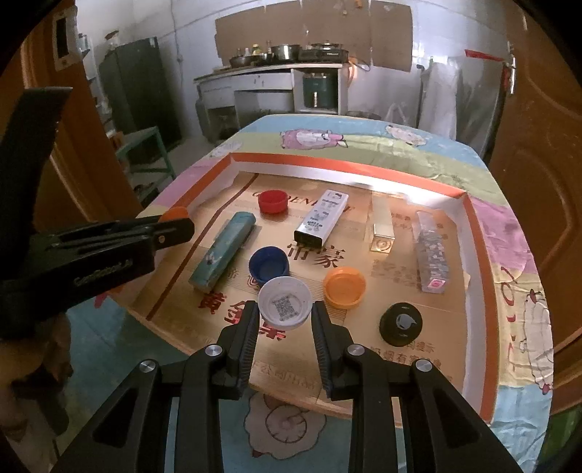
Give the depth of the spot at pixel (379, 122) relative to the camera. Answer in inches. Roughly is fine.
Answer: roughly 16 in
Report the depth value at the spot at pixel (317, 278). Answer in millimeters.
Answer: roughly 170 mm
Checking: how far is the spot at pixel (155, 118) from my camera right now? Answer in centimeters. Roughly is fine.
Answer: roughly 188 cm
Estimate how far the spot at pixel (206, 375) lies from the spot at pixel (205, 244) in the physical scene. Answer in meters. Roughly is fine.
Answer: roughly 0.16 m
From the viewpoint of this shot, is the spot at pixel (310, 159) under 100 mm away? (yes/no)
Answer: no
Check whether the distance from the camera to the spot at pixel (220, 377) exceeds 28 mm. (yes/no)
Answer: yes
